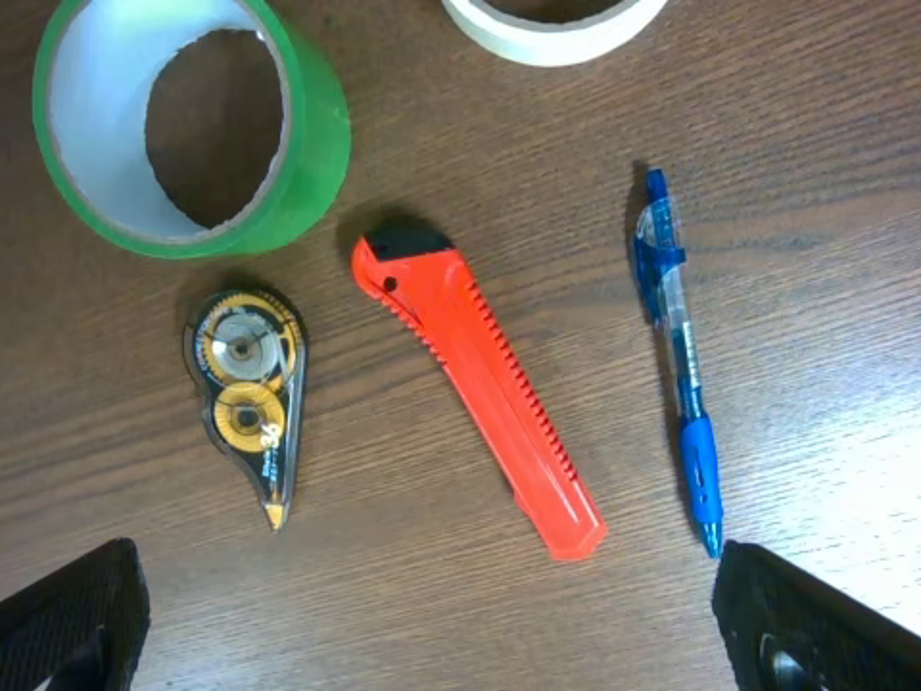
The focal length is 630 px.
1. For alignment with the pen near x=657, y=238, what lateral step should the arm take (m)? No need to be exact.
right: 0.08
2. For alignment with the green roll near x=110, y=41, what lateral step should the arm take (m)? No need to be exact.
left: 0.11
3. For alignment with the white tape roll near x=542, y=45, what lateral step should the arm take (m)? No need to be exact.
right: 0.03
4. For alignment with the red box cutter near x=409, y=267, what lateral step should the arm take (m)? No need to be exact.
left: 0.01
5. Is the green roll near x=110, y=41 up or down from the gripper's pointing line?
up
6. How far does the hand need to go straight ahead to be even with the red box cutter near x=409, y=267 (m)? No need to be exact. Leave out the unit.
0.14
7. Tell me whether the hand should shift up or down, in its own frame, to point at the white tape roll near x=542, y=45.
up
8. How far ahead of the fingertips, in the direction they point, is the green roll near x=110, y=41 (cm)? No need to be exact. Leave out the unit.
15
